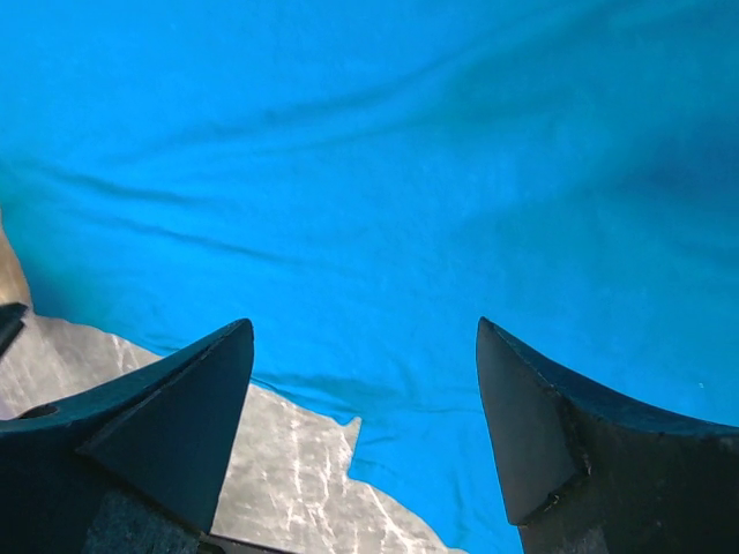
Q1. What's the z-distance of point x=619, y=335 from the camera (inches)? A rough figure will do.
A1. 8 in.

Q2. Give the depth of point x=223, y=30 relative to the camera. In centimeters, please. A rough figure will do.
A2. 24 cm.

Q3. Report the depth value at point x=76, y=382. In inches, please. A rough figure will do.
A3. 19 in.

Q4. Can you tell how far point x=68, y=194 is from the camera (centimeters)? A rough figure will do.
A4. 36 cm.

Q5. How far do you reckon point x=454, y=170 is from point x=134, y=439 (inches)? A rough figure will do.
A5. 7 in.

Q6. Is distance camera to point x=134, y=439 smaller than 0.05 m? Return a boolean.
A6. False

